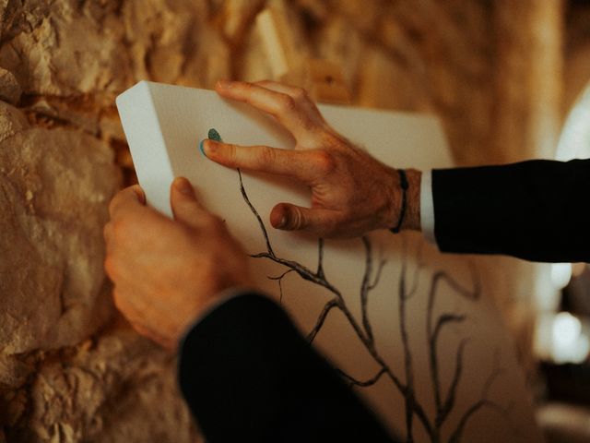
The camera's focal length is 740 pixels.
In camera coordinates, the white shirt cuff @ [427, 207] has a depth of 28 inches.
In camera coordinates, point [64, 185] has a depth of 24 inches.
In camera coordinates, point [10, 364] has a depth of 22 inches.
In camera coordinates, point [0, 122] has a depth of 22 inches.
